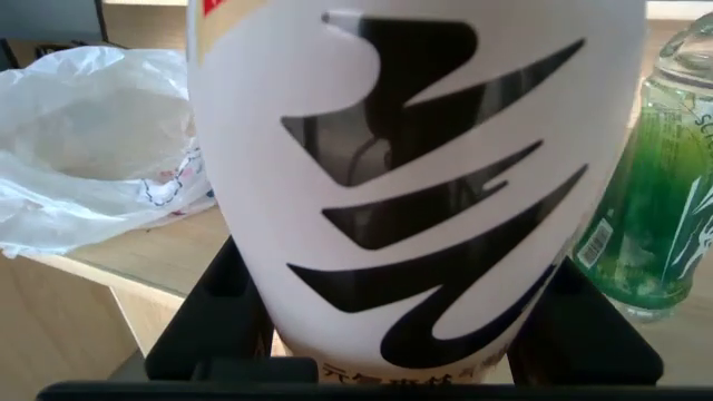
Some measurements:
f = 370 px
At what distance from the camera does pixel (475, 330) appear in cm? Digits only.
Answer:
7.2
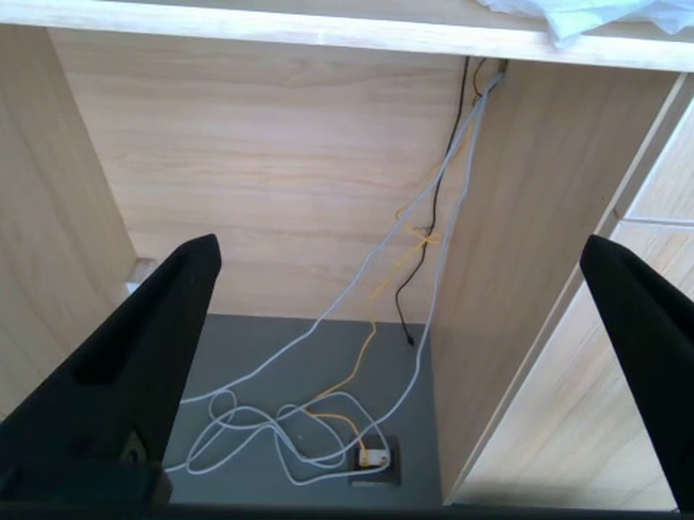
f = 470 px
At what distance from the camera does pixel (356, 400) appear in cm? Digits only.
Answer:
109.6
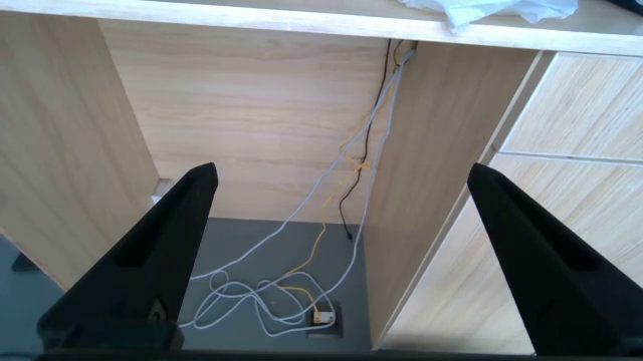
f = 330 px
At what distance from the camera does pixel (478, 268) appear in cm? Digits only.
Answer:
56.7
